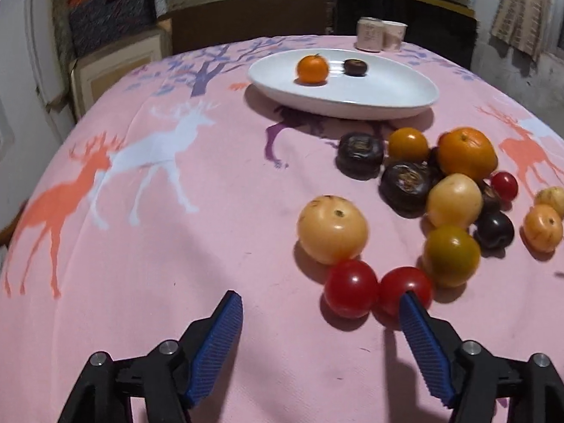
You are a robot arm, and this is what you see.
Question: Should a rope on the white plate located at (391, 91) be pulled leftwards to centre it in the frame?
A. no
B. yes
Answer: B

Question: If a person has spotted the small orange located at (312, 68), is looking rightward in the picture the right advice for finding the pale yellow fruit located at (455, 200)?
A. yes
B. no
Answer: A

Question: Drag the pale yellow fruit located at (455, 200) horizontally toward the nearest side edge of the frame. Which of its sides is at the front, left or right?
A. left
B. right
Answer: B

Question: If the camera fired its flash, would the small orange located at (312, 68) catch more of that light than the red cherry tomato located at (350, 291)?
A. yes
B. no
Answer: B

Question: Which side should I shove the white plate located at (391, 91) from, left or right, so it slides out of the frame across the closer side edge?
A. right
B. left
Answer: B

